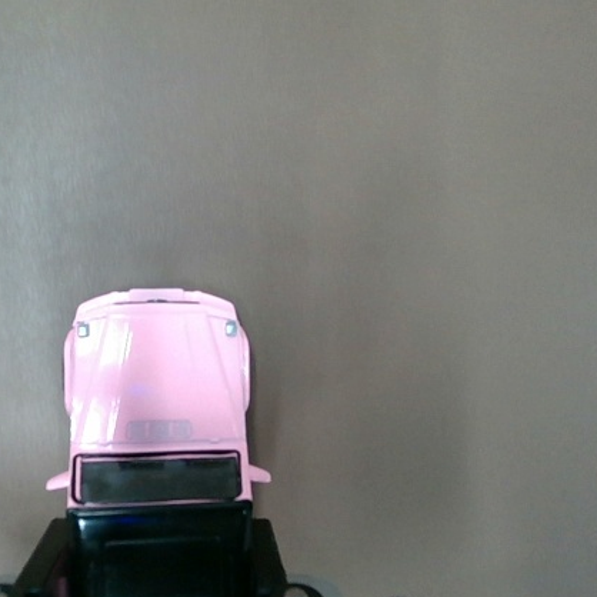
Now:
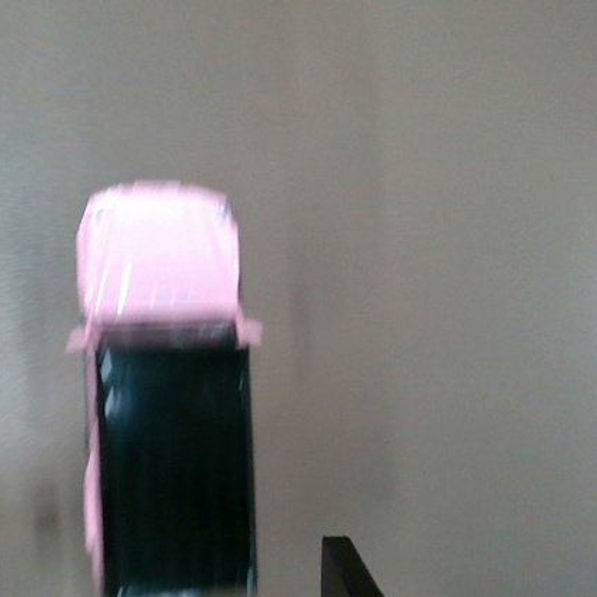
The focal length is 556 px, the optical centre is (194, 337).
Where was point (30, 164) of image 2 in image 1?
[34, 310]
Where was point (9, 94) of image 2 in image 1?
[13, 231]
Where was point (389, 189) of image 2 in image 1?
[445, 335]
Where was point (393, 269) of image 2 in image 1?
[445, 428]
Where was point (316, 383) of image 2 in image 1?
[347, 556]
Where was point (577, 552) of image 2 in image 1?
out of view
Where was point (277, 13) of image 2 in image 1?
[323, 129]
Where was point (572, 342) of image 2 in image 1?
out of view
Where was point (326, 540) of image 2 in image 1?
on the gripper
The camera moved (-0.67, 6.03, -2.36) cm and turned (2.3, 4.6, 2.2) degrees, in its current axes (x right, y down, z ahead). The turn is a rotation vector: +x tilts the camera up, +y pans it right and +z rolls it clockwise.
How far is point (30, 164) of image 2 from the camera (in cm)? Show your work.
Same point in image 1: (34, 310)
Lens distortion: small
Corrected for the turn = (34, 310) rotated by (-2.3, -4.6, -2.2) degrees = (-16, 339)
Parallax in y = 339 − 164 = 175 px
Pixels from centre = 339 − 337 = 2 px
Depth = (focal length × move down − pixels from centre × move ahead) / parallax = (556 × 6.03 − 2 × (-2.36)) / 175 = (3352.68 − (-4.72)) / 175 = 3357.4 / 175 = 19.2 cm
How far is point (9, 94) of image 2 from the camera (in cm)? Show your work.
Same point in image 1: (13, 231)
Lens distortion: small
Corrected for the turn = (13, 231) rotated by (-2.3, -4.6, -2.2) degrees = (-40, 259)
Parallax in y = 259 − 94 = 165 px
Pixels from centre = 259 − 337 = -78 px
Depth = (focal length × move down − pixels from centre × move ahead) / parallax = (556 × 6.03 − (-78) × (-2.36)) / 165 = (3352.68 − 184.08) / 165 = 3168.6 / 165 = 19.2 cm
